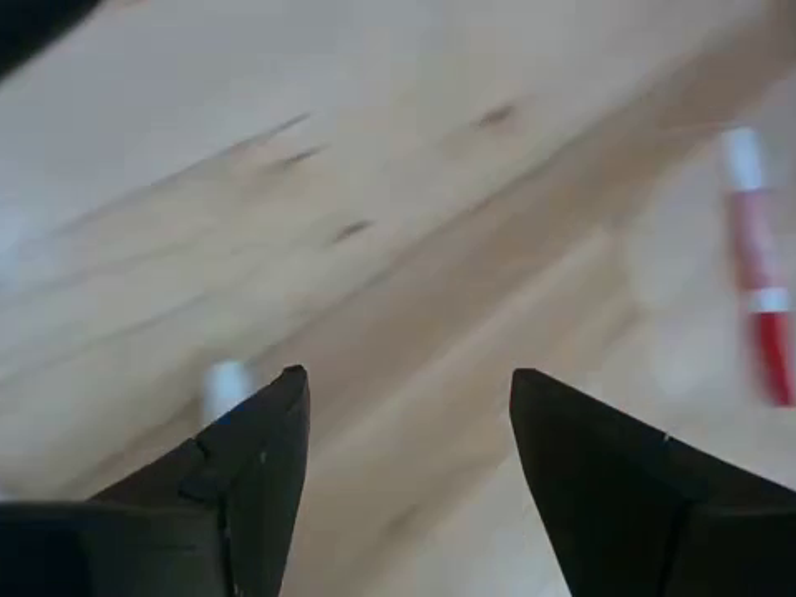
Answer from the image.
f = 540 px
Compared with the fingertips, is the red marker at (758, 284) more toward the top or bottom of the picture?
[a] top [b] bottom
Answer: [a] top
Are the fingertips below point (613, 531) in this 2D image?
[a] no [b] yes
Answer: [a] no
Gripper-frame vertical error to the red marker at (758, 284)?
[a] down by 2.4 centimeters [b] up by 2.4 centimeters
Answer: [a] down by 2.4 centimeters
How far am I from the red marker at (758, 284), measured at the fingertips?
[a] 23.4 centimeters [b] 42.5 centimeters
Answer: [a] 23.4 centimeters
